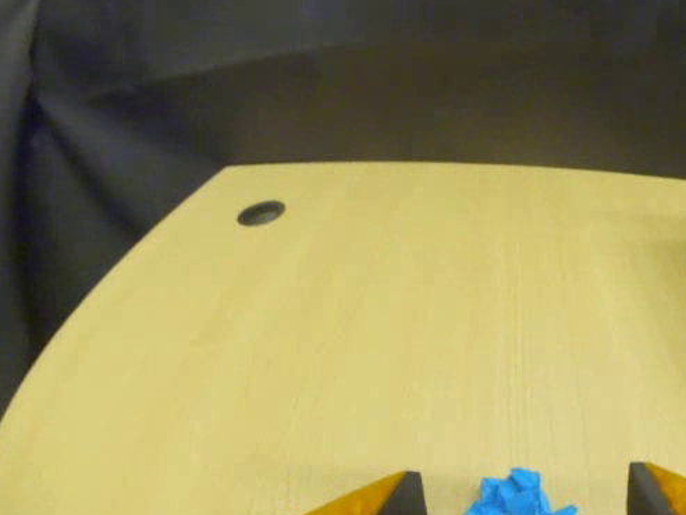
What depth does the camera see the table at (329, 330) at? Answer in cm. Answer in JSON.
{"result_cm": 33.3}
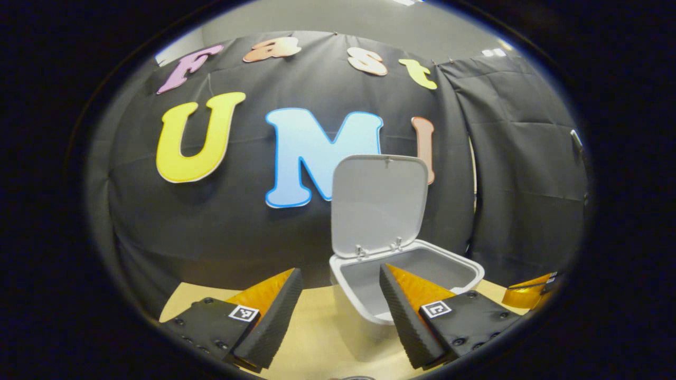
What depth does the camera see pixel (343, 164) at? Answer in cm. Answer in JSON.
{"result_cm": 26.5}
